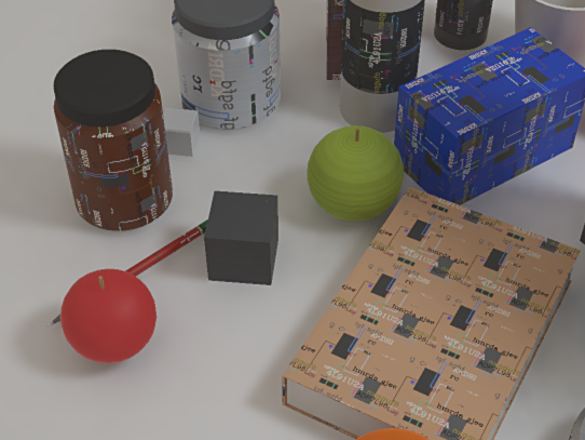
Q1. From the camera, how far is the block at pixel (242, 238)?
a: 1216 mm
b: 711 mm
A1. b

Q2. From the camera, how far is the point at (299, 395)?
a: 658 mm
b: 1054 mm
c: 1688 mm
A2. a

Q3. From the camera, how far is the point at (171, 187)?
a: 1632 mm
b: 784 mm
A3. b

